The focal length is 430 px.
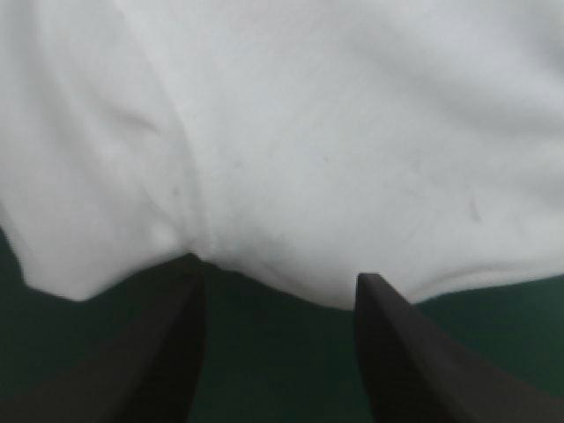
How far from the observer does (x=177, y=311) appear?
0.094 metres

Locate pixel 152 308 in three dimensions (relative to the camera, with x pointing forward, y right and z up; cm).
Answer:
(9.5, -2.7, -2.6)

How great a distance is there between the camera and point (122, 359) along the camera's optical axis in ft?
0.249

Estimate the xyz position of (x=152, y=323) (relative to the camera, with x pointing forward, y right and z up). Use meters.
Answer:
(0.089, -0.025, -0.027)

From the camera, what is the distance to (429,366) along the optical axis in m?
0.074

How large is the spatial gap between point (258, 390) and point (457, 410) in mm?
137

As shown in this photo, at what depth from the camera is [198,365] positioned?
0.370 ft

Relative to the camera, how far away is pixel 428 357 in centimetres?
7.7

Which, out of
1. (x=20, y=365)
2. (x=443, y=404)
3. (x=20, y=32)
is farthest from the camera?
(x=20, y=365)

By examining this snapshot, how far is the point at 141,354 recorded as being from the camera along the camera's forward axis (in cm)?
7.8

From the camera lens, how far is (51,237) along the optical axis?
14.6 centimetres

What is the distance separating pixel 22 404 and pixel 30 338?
0.123 metres

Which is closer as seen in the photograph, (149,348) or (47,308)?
(149,348)

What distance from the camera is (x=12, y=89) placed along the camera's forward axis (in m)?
0.125

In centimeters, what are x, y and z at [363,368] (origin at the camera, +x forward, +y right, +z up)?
(11.0, 2.1, -4.5)

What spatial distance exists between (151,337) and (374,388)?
5.2cm

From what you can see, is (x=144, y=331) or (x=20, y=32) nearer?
(x=144, y=331)

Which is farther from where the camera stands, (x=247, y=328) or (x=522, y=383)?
(x=247, y=328)

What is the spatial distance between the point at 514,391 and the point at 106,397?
0.199 ft

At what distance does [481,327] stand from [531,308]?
1.9cm

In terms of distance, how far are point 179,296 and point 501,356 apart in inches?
5.49

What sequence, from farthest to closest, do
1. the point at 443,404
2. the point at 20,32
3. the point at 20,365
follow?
the point at 20,365 > the point at 20,32 > the point at 443,404

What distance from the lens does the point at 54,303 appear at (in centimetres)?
16.1
